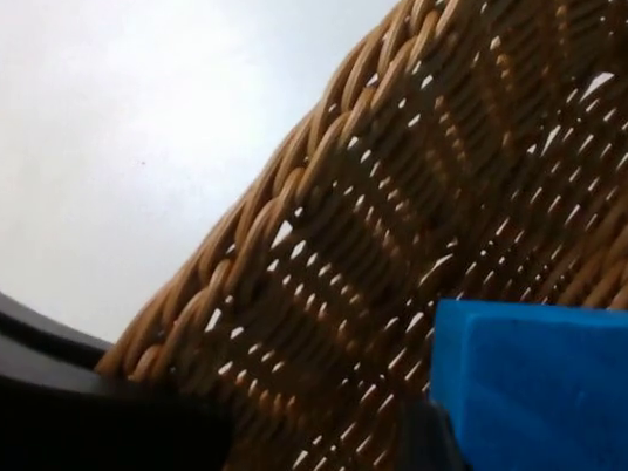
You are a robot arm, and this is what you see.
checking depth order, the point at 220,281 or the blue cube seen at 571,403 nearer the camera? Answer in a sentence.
Measured from the camera, the closer of the point at 220,281 and the blue cube seen at 571,403 is the blue cube seen at 571,403.
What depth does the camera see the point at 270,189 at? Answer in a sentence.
The depth of the point at 270,189 is 0.160m.
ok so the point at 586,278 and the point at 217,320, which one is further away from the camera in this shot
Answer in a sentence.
Given the point at 586,278 and the point at 217,320, the farther one from the lens is the point at 586,278.
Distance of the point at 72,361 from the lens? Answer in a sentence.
The distance from the camera to the point at 72,361 is 0.138m.
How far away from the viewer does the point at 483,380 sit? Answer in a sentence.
The distance between the lens and the point at 483,380 is 0.112m.
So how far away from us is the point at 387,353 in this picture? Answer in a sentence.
The camera is separated from the point at 387,353 by 0.206m.
